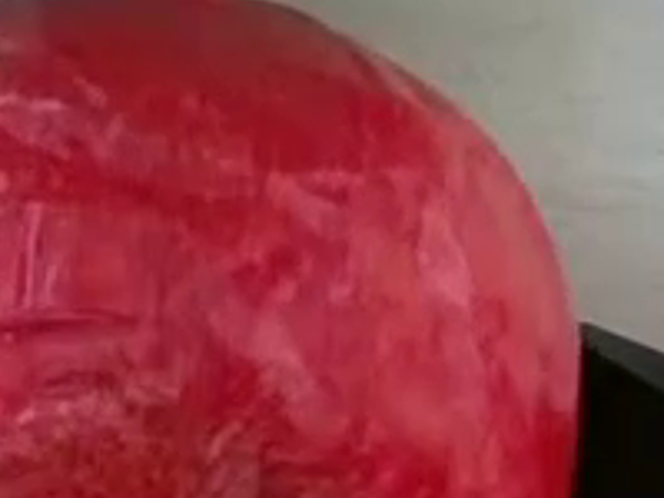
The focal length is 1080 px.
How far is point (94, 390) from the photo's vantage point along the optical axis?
7.0cm

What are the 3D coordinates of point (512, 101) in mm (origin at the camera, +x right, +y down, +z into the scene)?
(22, -19, 145)

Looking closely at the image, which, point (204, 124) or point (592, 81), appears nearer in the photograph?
point (204, 124)

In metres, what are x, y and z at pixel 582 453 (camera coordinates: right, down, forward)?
(0.022, 0.019, 0.108)

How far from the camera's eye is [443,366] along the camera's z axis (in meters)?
0.08

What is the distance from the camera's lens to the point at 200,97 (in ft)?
0.26

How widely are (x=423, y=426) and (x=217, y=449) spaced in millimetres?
14

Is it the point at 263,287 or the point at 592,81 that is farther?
the point at 592,81

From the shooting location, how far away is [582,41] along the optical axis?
5.67 inches

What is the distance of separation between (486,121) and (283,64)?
0.07 meters

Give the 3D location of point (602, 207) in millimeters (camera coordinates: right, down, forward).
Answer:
(32, -5, 145)

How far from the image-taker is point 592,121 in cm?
14.4

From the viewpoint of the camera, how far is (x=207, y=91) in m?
0.08

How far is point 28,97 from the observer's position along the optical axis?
0.08 m

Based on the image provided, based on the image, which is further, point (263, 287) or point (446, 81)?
point (446, 81)

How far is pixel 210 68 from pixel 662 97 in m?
0.08

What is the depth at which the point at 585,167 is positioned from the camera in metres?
0.14

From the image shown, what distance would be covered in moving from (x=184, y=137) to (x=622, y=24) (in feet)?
0.27

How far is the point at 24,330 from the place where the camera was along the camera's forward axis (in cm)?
7.0
